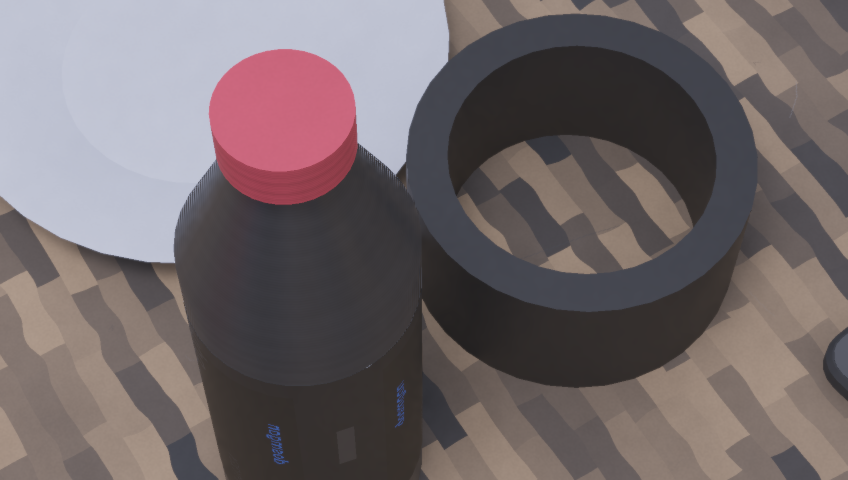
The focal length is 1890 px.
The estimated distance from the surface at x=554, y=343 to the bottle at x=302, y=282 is 14 centimetres.
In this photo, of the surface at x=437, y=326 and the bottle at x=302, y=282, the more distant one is the surface at x=437, y=326.
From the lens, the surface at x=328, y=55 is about 61 centimetres away.
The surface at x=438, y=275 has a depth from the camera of 54 centimetres.
